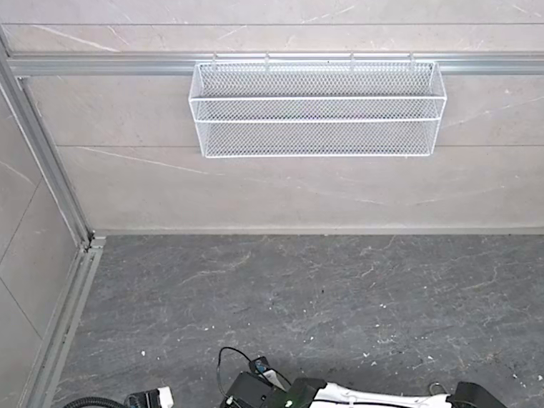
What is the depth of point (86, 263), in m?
1.211
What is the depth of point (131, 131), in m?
1.059
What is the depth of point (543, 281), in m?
1.151
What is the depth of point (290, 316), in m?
1.078
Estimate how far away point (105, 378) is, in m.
0.994
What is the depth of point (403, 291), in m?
1.128
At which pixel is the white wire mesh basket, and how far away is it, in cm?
(241, 116), 102.3 cm
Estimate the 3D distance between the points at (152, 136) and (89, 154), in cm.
15.1
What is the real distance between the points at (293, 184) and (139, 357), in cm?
49.3
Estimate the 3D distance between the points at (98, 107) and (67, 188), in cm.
22.6
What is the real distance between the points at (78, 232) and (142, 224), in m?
0.148
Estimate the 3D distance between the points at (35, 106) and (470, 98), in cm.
83.9
